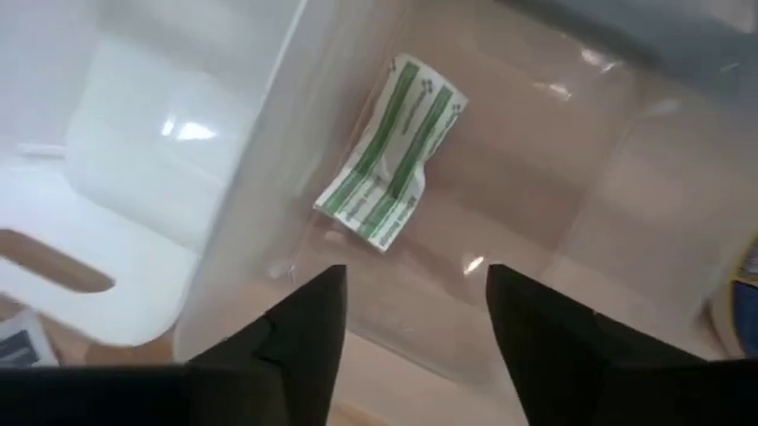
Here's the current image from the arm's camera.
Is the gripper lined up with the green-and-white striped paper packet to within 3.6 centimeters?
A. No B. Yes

B

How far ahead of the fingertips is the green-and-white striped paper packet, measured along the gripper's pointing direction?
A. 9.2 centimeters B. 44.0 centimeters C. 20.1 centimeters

A

